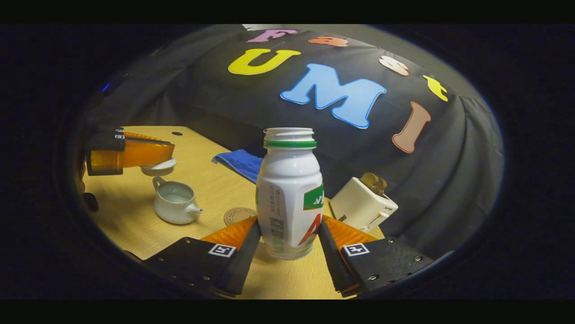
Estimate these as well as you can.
distance from the coaster at [239, 215] to pixel [279, 69] is roughly 56.7 cm
From the lens, the coaster at [239, 215] is about 22.3 cm away.
The distance between the camera and pixel [284, 243] comes out to 10.9 cm.
